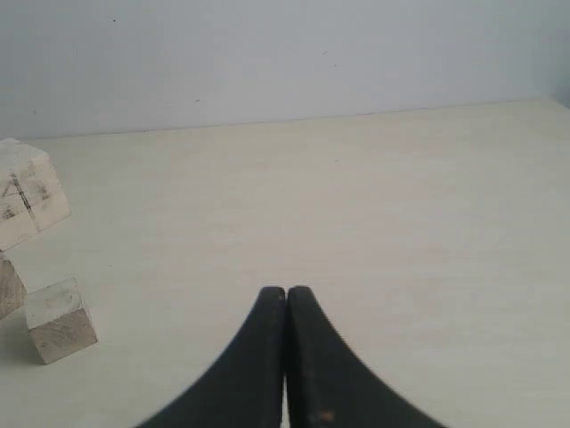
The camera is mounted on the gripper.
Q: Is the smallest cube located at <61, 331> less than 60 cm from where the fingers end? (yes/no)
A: Yes
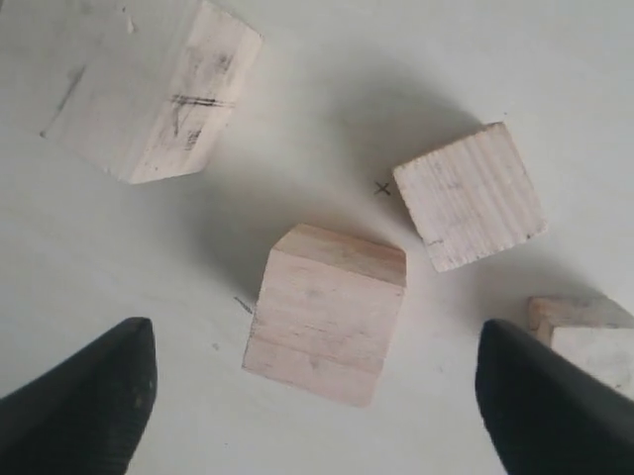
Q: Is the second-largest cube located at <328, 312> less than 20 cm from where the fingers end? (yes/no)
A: Yes
